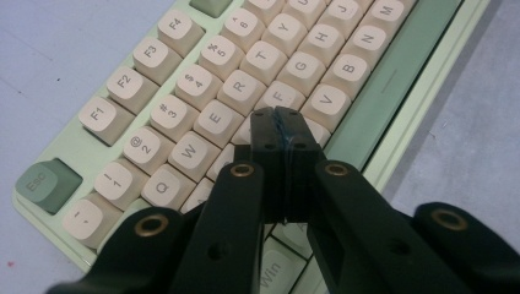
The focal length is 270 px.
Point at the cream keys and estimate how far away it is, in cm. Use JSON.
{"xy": [184, 82], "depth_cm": 12.3}
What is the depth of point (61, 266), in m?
0.139
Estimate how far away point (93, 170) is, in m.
0.122
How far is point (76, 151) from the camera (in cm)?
12.6
